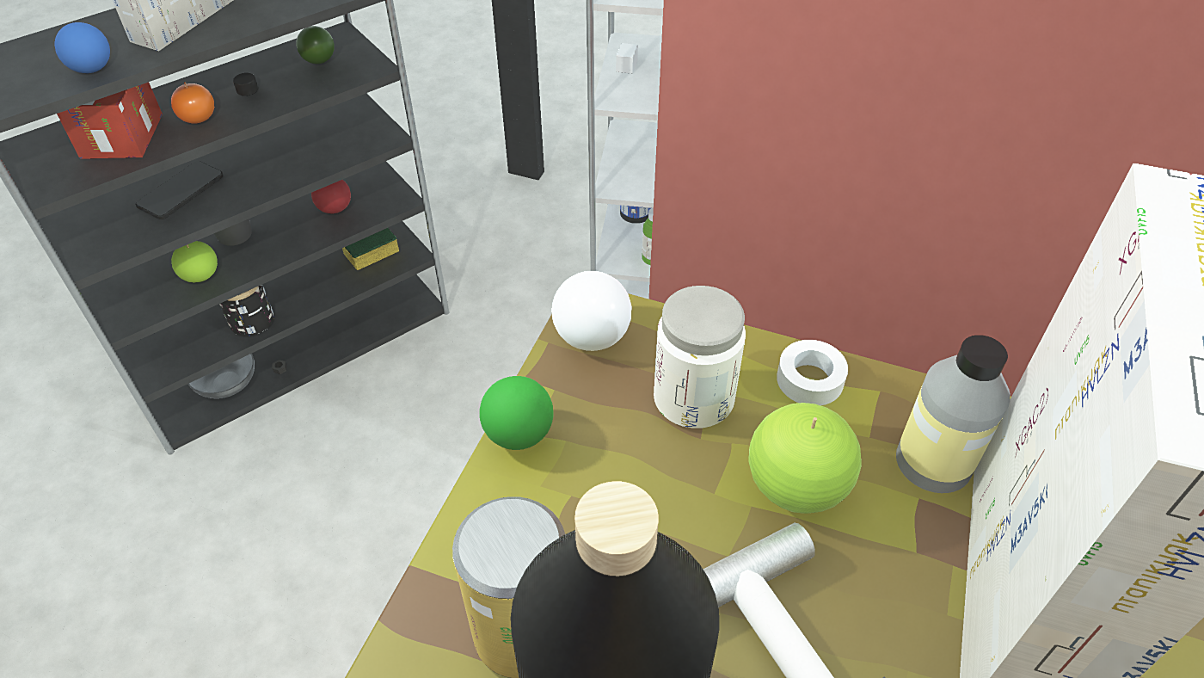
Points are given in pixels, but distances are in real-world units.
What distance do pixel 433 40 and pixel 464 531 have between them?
8.302 ft

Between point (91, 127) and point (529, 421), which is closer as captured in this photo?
point (529, 421)

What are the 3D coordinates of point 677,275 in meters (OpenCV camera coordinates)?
(0.097, -0.081, 1.211)

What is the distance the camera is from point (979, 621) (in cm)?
59.8

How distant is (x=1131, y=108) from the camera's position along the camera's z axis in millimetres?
850

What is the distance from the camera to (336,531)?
1.722 meters

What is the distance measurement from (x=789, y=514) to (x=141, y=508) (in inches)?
57.78

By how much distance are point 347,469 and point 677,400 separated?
1.237 metres

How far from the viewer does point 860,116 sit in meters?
0.954

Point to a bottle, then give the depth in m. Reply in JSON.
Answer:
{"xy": [955, 416], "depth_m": 0.643}

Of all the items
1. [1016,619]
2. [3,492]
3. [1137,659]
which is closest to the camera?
[1137,659]

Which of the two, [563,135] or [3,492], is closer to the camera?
[3,492]

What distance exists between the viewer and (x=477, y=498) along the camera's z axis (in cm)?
70.5

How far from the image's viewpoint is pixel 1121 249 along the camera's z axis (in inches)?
19.25

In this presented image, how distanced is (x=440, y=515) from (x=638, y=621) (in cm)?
36.8

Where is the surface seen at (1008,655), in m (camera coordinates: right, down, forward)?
(0.224, 0.174, 0.519)

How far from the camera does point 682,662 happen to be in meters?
0.370

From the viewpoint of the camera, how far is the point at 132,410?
1907 mm
